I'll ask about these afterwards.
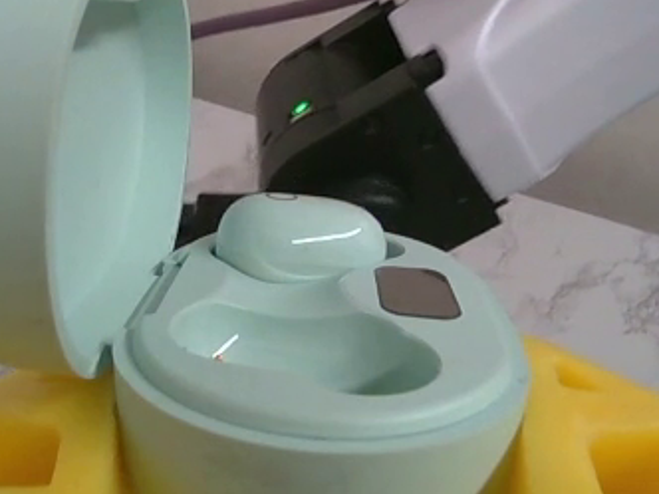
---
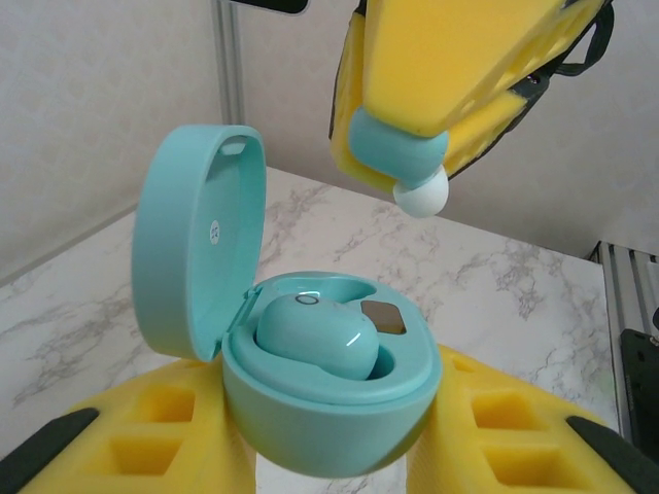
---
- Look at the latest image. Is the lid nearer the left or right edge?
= left
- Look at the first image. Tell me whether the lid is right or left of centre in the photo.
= left
